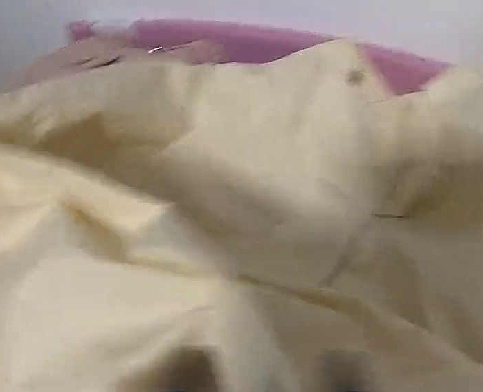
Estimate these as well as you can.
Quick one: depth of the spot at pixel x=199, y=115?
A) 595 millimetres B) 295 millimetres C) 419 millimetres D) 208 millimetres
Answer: B) 295 millimetres
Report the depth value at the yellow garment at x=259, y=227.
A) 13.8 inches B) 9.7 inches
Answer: B) 9.7 inches
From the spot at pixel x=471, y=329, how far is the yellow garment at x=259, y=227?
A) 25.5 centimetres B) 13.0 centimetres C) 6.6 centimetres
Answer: B) 13.0 centimetres
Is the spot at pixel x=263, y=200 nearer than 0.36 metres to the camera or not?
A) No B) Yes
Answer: B) Yes
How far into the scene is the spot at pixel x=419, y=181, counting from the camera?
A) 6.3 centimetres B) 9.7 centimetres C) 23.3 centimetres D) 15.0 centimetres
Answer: C) 23.3 centimetres
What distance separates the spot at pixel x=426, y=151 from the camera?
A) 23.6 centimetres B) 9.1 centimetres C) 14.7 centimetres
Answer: A) 23.6 centimetres
